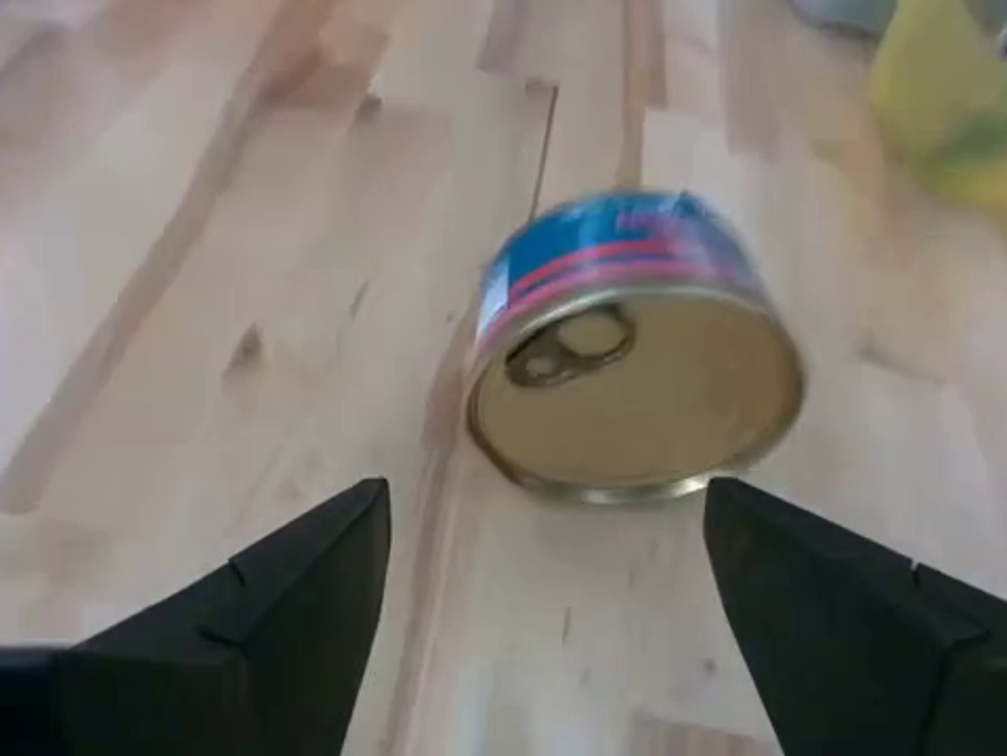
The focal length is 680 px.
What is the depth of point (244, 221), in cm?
25.3
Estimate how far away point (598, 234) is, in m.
0.159
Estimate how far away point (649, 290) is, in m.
0.146
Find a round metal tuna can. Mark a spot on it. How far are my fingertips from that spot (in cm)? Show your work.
Where the fingertips would meet: pixel (555, 503), depth ≈ 11.0 cm
Round metal tuna can: pixel (638, 391), depth ≈ 17.3 cm
Forward = object depth - fingertip depth = 17.3 - 11.0 = 6.3 cm
Right of the fingertips ≈ 2.7 cm
Down from the fingertips ≈ -1.7 cm
Straight-line distance = √(forward² + right² + down²) = √(6.3² + 2.7² + (-1.7)²) = 7.1 cm
